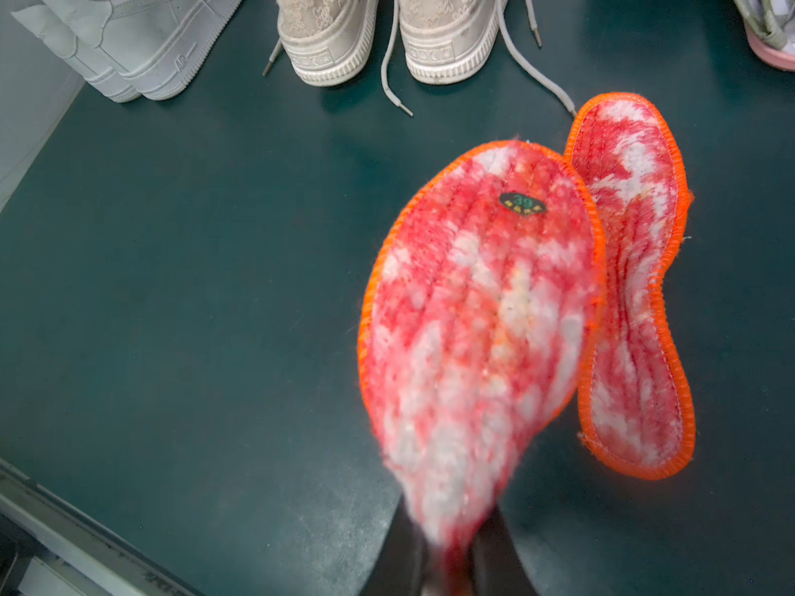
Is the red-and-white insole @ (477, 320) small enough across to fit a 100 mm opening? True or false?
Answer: True
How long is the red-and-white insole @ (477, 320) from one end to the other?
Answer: It measures roughly 11.1 cm.
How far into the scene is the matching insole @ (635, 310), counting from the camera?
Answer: Approximately 19.4 cm.
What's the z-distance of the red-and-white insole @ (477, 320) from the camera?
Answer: Around 7.6 cm.
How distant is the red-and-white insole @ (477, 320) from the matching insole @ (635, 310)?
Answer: 15.8 cm
